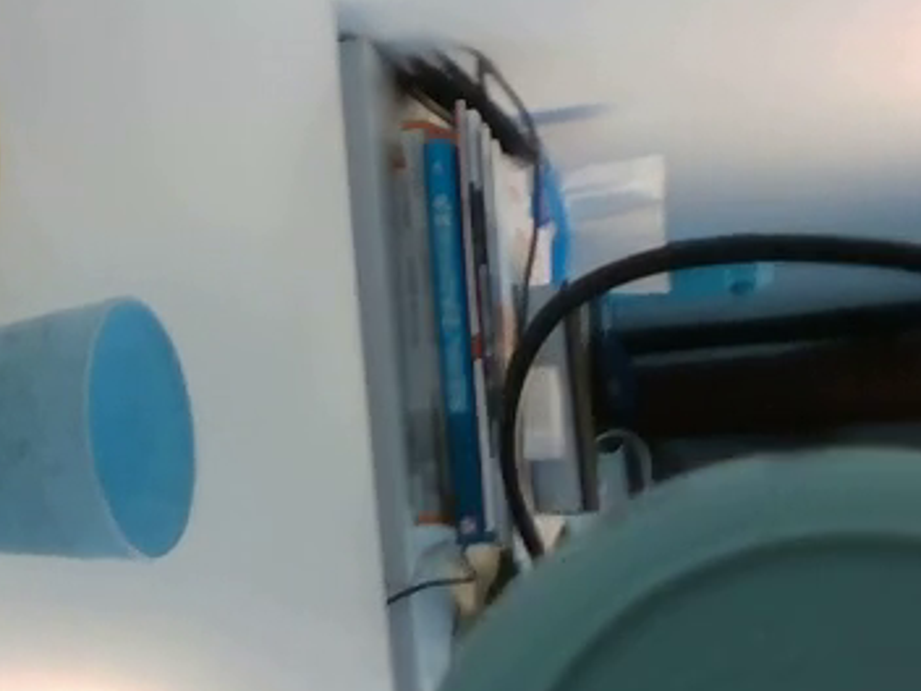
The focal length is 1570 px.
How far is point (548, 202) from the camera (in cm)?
129.9
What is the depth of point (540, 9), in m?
1.05
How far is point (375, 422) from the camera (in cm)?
105.7
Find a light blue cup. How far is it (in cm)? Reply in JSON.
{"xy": [37, 435], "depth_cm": 43.4}
